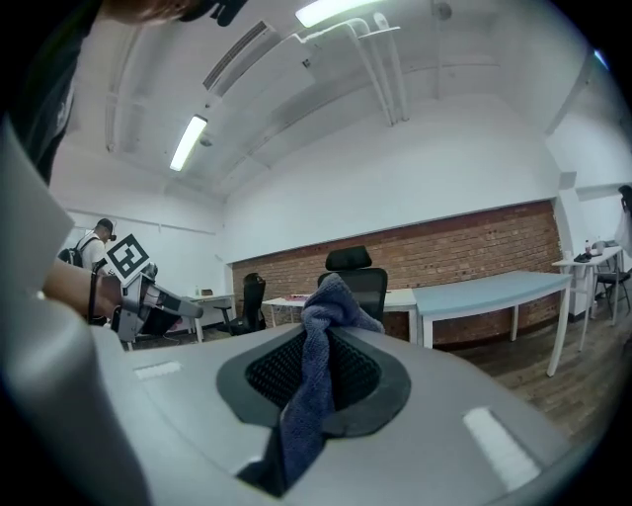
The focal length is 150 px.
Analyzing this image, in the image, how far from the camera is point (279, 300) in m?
1.702

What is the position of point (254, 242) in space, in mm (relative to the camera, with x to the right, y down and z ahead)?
(-1158, -168, 2531)

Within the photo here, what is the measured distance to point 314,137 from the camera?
1.962 m

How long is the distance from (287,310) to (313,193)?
66.17 inches

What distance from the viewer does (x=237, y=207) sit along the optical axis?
116.52 inches

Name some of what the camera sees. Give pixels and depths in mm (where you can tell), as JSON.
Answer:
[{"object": "brick wall", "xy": [474, 242]}, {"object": "pale blue table", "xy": [494, 290]}, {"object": "black office chair", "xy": [367, 272], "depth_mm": 995}, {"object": "blue cloth", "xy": [331, 301], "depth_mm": 107}]

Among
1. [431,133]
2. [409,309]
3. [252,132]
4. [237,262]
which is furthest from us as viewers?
[237,262]

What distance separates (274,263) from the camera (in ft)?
7.972

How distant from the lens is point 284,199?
2.209 meters

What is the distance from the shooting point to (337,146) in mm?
1802

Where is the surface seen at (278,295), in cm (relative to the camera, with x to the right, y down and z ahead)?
(-65.5, 71.4, 232.7)

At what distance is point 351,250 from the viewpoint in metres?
1.089

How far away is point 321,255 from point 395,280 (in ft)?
3.159

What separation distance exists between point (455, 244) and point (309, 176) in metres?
1.989

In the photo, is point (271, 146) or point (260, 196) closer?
point (271, 146)

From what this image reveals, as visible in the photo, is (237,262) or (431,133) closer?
(431,133)

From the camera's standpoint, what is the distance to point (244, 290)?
5.177 feet

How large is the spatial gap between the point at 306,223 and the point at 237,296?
2338 mm
